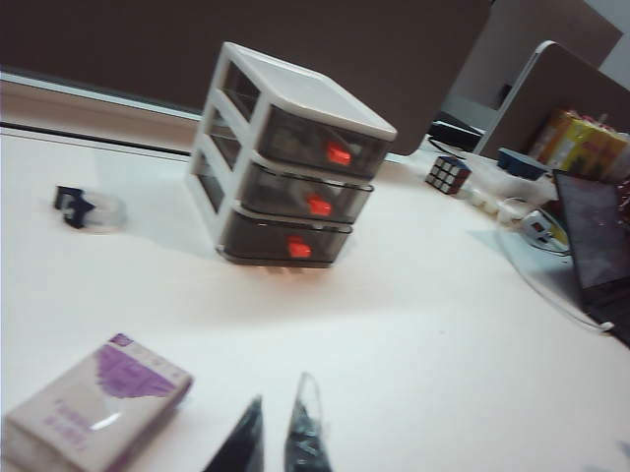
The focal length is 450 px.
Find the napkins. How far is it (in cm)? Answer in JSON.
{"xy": [97, 403], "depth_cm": 22.0}
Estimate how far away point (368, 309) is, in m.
0.447
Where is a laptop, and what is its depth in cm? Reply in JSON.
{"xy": [596, 246], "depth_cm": 72.8}
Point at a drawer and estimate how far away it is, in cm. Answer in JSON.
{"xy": [297, 158], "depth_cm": 39.3}
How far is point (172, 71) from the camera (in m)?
0.636
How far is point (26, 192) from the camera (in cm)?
38.8
